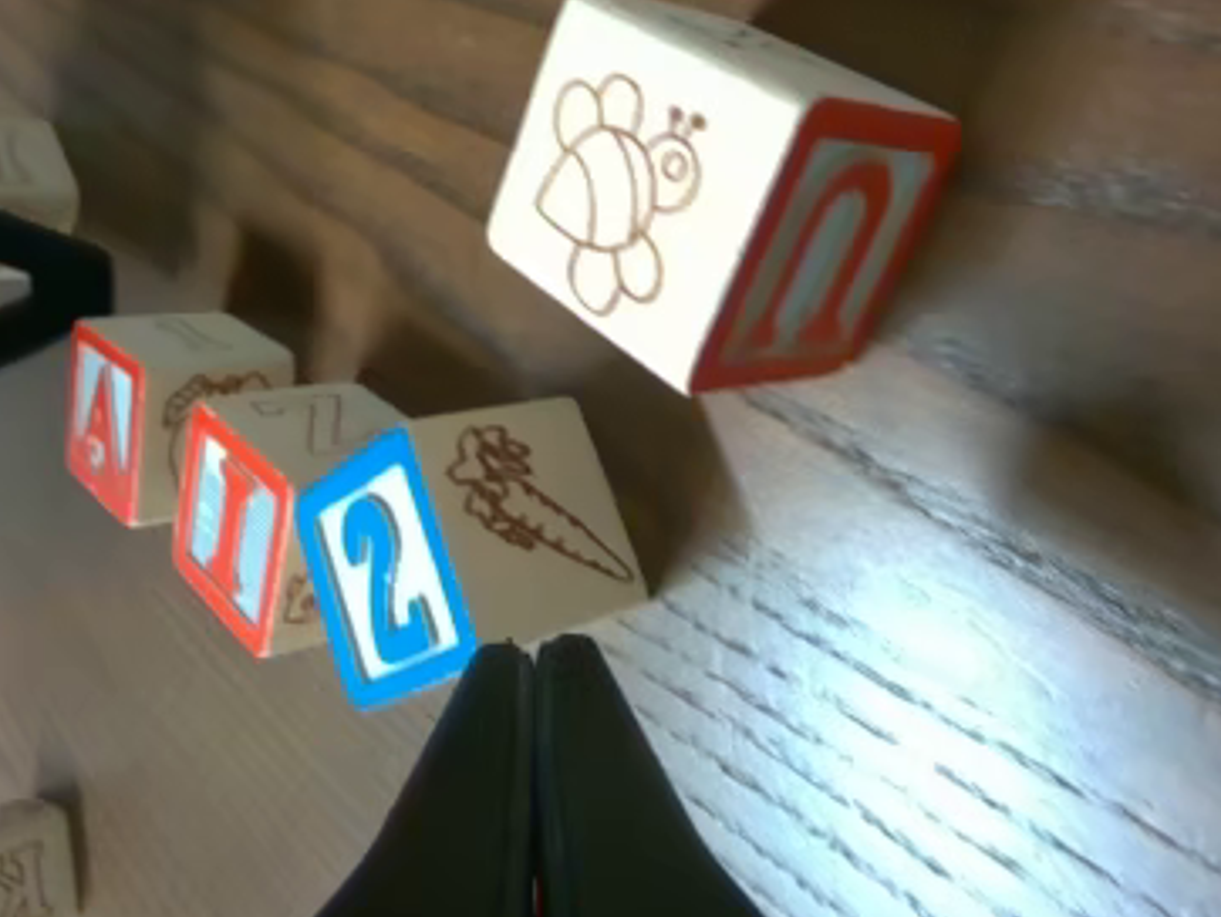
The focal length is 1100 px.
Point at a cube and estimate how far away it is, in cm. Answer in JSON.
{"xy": [467, 544], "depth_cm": 12.5}
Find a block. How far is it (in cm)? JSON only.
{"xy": [720, 187], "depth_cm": 9.3}
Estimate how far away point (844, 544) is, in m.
0.120
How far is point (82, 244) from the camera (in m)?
0.217
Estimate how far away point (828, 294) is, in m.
0.106
